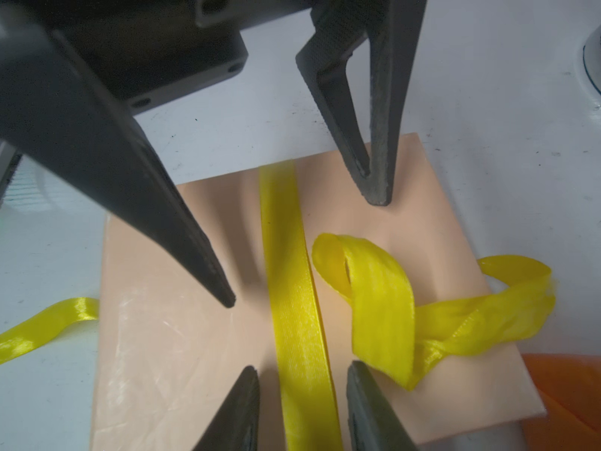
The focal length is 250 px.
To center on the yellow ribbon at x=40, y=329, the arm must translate left.
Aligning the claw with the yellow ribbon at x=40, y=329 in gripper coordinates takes 0.17m to the left and 0.05m down.
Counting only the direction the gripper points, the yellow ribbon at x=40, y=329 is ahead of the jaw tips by 0.06m.
